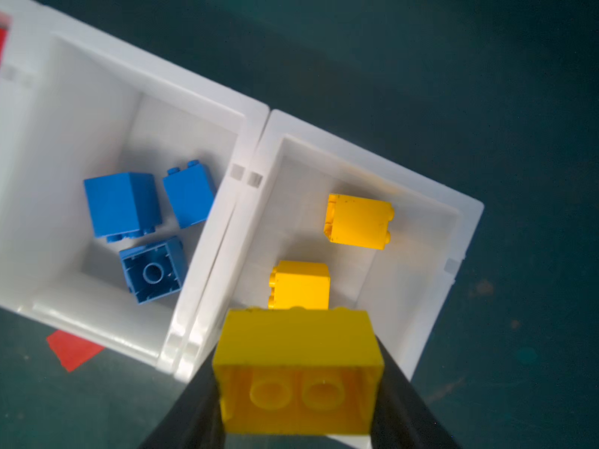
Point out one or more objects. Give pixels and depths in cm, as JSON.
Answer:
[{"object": "yellow brick", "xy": [297, 350], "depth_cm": 7.3}]

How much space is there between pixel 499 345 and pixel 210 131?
0.30 m

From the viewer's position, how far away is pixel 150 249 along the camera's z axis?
0.17 metres

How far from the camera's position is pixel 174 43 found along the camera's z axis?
189 mm

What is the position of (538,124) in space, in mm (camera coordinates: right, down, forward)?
(197, -78, 212)

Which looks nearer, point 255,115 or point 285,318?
point 285,318

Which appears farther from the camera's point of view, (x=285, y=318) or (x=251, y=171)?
(x=251, y=171)

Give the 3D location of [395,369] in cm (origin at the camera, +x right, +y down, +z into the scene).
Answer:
(2.8, 4.0, 7.9)

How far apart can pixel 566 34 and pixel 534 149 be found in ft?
0.29

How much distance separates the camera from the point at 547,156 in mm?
216

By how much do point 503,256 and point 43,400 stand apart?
41.0 cm

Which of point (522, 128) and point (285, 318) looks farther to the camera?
point (522, 128)

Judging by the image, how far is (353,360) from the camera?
0.07m

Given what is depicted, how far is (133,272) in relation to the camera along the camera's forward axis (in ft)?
0.55

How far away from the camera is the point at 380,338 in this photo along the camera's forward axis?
169mm

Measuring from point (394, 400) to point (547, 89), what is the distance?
0.27 meters

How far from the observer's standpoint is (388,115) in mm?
204

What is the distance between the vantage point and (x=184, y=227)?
18.7 centimetres
